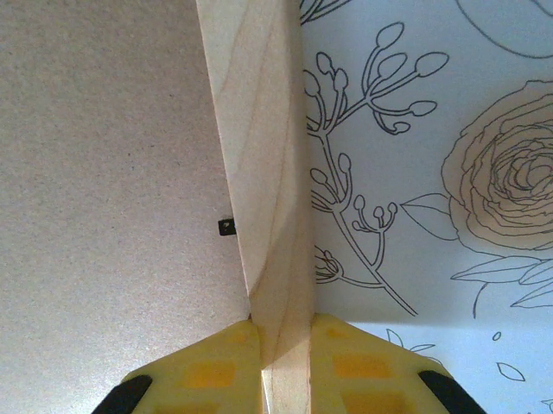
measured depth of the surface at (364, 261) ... 0.089 metres
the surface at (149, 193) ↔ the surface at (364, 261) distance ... 0.060 metres
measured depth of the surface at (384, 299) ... 0.093 metres
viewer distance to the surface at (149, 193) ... 0.091 metres
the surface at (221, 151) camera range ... 0.082 metres
